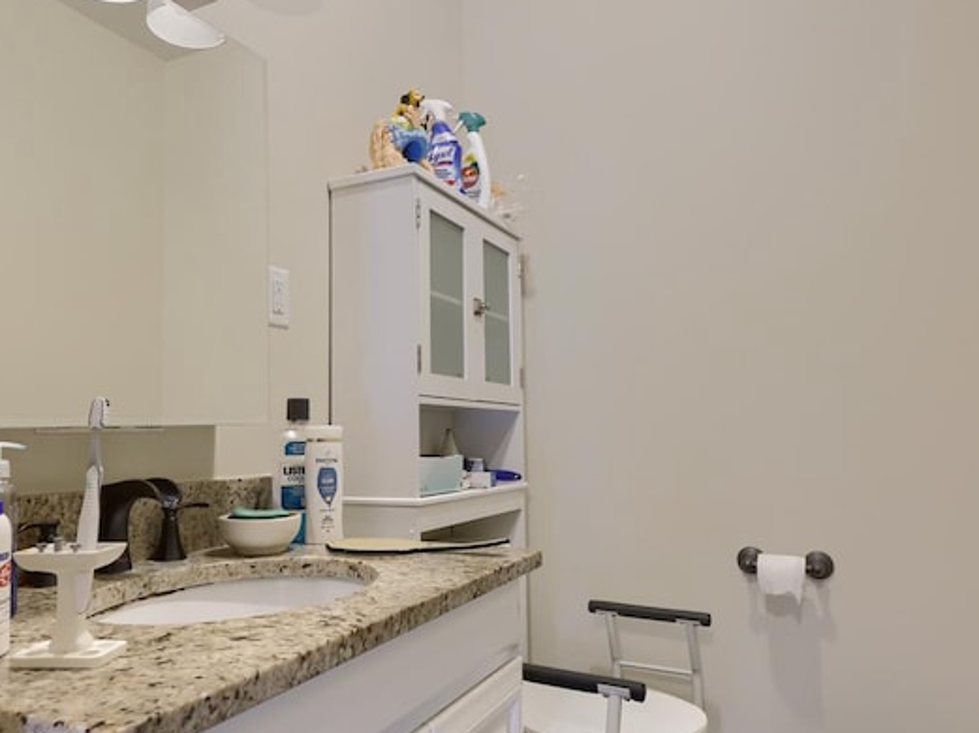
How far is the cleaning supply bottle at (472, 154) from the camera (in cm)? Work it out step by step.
Opposite edges: (474, 111), (480, 206)
Physical size ≈ 24.3 cm
Size in the image = √((480 − 474)² + (206 − 111)²) = 95 px
Focal length ≈ 750 px
Distance from the camera = focal length × physical size / size in the image = 750 × 24.3 / 95 = 191.8 cm
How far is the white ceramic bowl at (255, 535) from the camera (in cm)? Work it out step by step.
Opposite edges: (219, 531), (300, 529)
Physical size ≈ 13.3 cm
Size in the image = √((300 − 219)² + (531 − 529)²) = 81 px
Distance from the camera = focal length × physical size / size in the image = 750 × 13.3 / 81 = 123.1 cm
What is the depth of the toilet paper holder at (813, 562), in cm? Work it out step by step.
Opposite edges: (735, 562), (835, 567)
Physical size ≈ 25.0 cm
Size in the image = √((835 − 735)² + (567 − 562)²) = 100 px
Distance from the camera = focal length × physical size / size in the image = 750 × 25.0 / 100 = 187.5 cm
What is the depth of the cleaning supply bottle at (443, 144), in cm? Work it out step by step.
Opposite edges: (442, 101), (448, 186)
Physical size ≈ 20.7 cm
Size in the image = √((448 − 442)² + (186 − 101)²) = 85 px
Distance from the camera = focal length × physical size / size in the image = 750 × 20.7 / 85 = 182.6 cm
